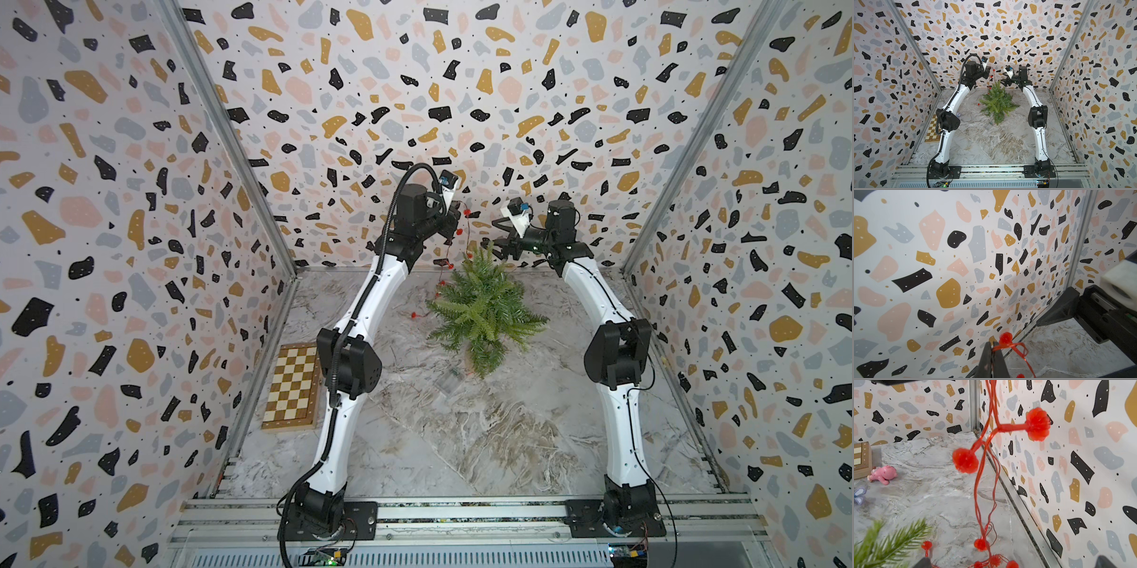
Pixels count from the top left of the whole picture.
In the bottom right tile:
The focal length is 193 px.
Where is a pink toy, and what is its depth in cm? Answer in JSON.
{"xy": [882, 475], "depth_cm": 49.0}
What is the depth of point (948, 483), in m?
0.52
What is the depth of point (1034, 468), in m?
0.45
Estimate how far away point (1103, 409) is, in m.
0.26
